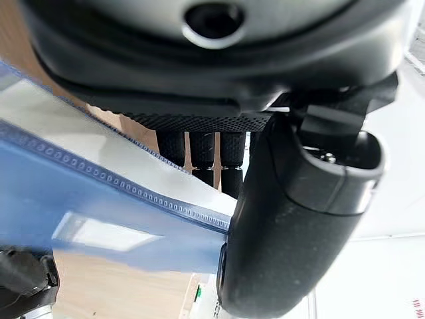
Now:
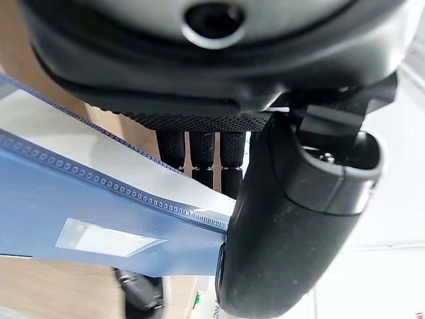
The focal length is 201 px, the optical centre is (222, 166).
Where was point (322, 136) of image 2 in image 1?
on the gripper
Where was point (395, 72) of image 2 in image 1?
on the gripper
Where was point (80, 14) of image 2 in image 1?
on the gripper
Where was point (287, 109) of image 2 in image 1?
on the gripper
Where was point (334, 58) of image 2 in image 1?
on the gripper
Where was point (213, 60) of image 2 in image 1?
on the gripper
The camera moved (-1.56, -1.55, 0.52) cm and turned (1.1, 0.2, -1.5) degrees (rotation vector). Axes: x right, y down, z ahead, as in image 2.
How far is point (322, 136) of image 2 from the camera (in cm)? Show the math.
Match in image 1: it moves with the camera, so can't triangulate
Depth by eye ~ 5.6 cm
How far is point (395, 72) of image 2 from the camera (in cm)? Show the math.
Match in image 1: it moves with the camera, so can't triangulate
Depth by eye ~ 5.2 cm
